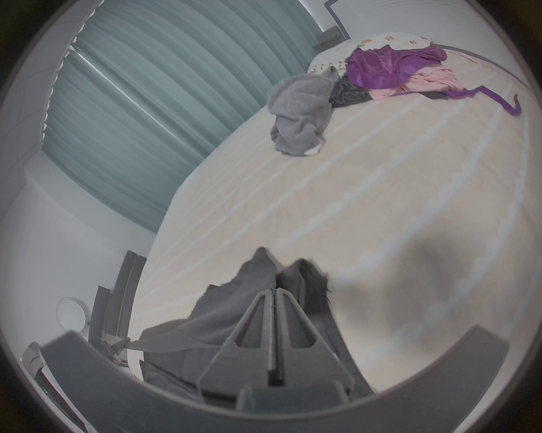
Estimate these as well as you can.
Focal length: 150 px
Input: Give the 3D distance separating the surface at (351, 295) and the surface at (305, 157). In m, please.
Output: 0.237m
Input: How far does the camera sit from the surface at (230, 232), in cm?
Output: 28.4cm
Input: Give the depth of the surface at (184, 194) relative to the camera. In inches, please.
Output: 33.7in
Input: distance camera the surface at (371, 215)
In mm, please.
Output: 140mm
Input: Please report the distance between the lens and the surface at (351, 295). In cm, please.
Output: 11.5cm
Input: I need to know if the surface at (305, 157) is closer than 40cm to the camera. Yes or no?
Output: yes
